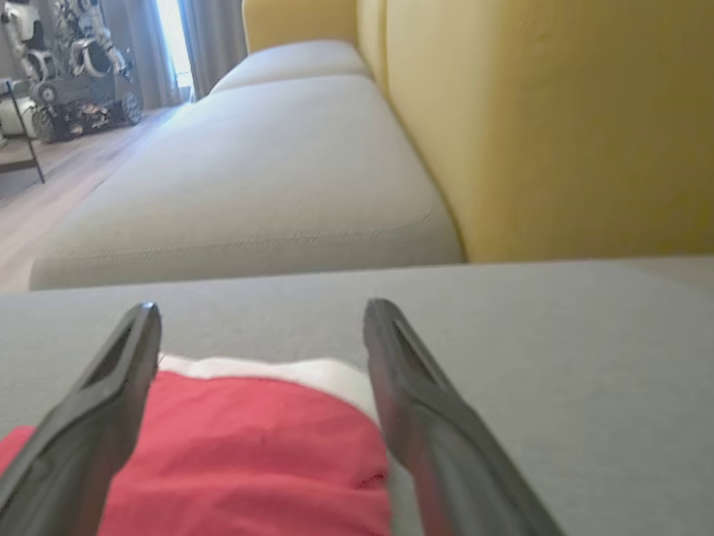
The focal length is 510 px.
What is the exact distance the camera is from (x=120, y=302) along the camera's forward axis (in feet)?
1.302

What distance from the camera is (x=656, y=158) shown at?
1.686ft

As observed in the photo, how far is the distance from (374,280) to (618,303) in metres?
0.160

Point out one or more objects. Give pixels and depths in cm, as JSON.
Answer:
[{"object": "garment", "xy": [245, 483], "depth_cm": 17.6}]

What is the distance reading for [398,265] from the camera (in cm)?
60.5

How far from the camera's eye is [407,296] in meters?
0.384

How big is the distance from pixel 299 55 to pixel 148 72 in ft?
6.471

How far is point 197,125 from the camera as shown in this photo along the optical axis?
1039 mm

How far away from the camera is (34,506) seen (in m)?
0.057

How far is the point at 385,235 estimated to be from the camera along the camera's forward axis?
0.608 metres

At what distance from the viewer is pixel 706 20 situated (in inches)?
18.11

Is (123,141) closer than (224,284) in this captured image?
No

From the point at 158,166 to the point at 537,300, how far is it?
0.638 m

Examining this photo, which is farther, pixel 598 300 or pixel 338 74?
pixel 338 74

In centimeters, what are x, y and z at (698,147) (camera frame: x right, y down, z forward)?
(29.9, -10.7, 51.0)

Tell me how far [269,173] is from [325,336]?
0.428 m

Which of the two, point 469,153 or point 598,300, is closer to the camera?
point 598,300

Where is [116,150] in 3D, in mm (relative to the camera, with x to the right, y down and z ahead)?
(-1293, -643, 2560)
